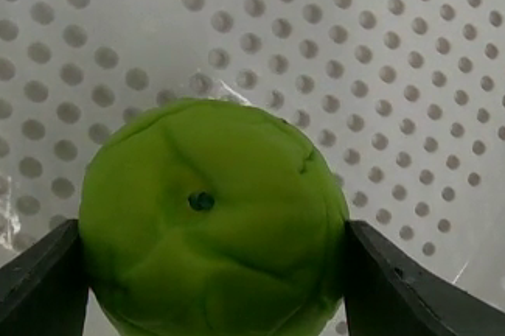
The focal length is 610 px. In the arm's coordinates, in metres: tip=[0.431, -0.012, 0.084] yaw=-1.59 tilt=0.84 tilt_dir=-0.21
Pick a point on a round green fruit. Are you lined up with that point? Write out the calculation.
Round green fruit: at (213, 218)
Going straight down, the gripper lands at: (217, 232)
Gap right in the image ~ -0.005 m
Gap up in the image ~ 0.007 m
Image right, in the arm's axes = (cos(yaw), sin(yaw)) = (cos(-1.59), sin(-1.59)) = (-0.019, -1.000)
Image up, in the arm's axes = (-sin(yaw), cos(yaw)) = (1.000, -0.019)
Move = gap right * image right + gap up * image up = -0.005 * (-0.019, -1.000) + 0.007 * (1.000, -0.019) = (0.007, 0.005) m
Goal = tip + move = (0.431, -0.012) + (0.007, 0.005) = (0.438, -0.007) m
Length of the move = sqrt(0.007**2 + 0.005**2) = 0.009 m
Lined up (within 0.02 m)? 0.009 < 0.02, so yes
